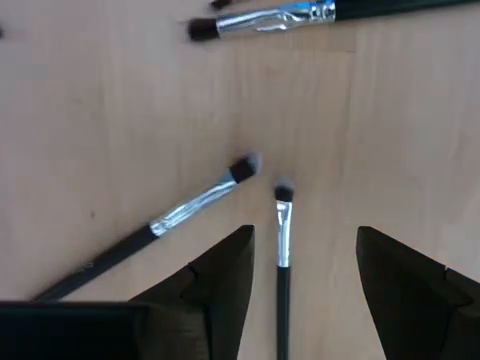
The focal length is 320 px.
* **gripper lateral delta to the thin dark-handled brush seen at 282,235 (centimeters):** 0.7 to the left
